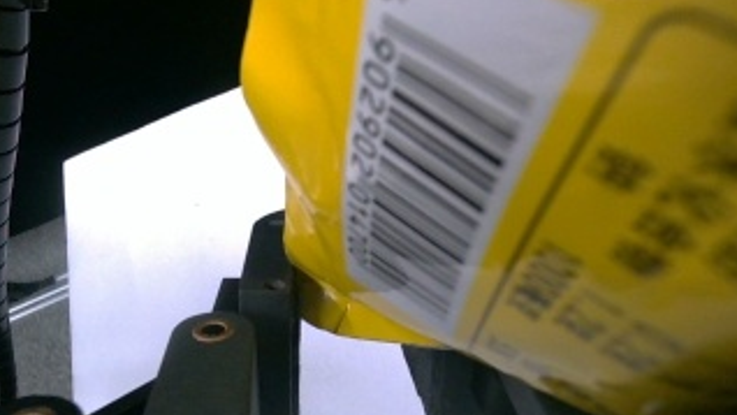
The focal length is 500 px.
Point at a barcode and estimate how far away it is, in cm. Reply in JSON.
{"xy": [457, 105], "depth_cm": 4.7}
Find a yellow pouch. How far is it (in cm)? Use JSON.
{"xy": [524, 105], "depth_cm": 5.2}
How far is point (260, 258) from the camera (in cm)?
9.2
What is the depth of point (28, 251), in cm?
133.7
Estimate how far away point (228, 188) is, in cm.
32.3
